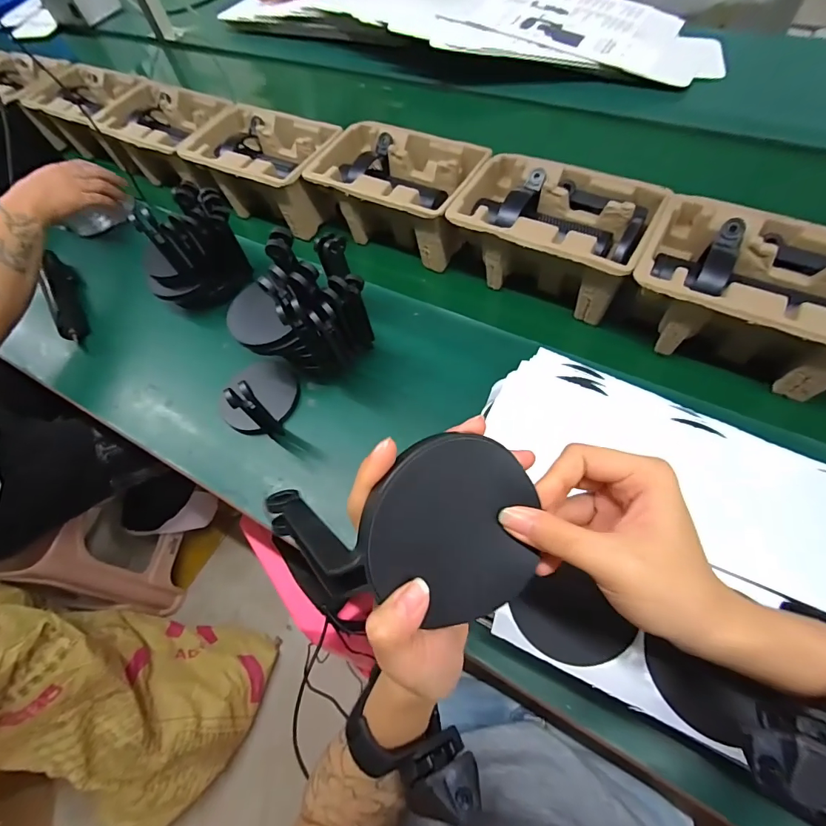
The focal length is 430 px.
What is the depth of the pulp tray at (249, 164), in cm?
69.1
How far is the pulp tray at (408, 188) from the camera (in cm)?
62.4
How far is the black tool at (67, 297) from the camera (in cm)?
67.4
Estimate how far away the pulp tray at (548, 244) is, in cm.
54.6
